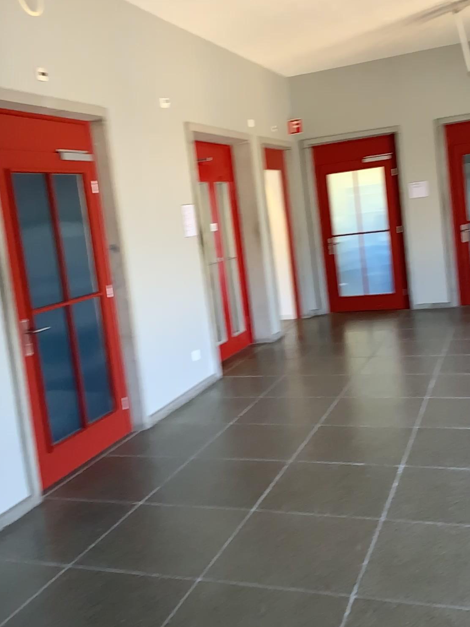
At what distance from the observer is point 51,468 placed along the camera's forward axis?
4258 millimetres

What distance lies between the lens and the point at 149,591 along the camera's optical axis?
2958mm

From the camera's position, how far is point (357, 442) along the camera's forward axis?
4.37 meters

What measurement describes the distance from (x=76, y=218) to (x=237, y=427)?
6.19 ft

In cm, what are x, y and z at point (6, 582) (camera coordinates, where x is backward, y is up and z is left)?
(-318, -122, 104)

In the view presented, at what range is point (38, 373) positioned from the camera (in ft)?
13.8

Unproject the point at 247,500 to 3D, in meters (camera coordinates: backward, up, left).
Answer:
(-3.74, -1.01, -0.07)

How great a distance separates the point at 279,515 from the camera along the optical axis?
11.5 ft

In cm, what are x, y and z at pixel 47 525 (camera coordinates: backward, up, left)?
(-369, -112, 99)

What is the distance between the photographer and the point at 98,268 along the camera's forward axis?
4.91 metres

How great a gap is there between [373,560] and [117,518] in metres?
1.42

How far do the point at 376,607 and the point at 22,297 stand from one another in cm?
258

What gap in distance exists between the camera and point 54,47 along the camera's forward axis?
14.6 ft

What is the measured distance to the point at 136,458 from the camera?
4573mm

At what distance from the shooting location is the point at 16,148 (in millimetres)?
4139
